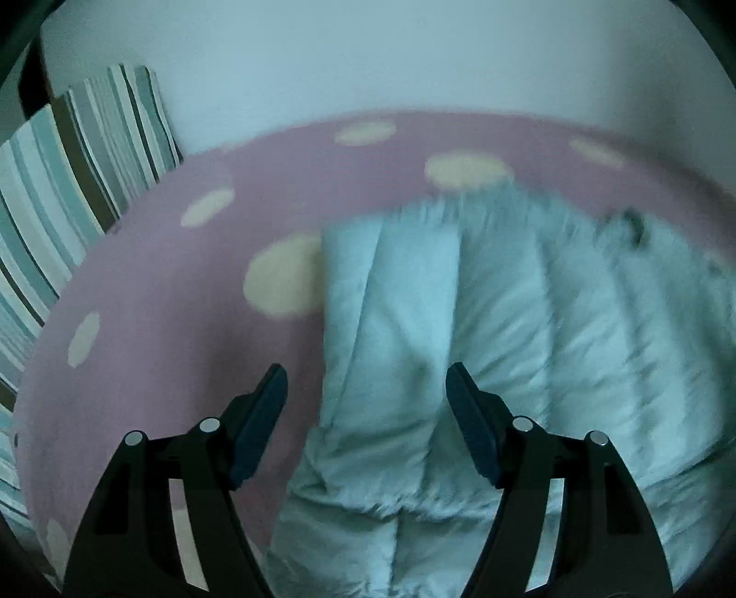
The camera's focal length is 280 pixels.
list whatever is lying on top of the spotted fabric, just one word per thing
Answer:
jacket
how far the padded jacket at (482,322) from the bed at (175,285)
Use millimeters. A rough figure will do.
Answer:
Best guess: 296 mm.
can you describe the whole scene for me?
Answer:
a pale blue quilted garment, which looks like a padded jacket, is lying on purple fabric with cream spots. there's striped fabric on the left and a pale plain surface behind. two dark gripper fingers reach in from the bottom of the view.
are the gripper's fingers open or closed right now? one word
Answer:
open
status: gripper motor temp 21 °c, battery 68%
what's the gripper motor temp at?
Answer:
21 °c
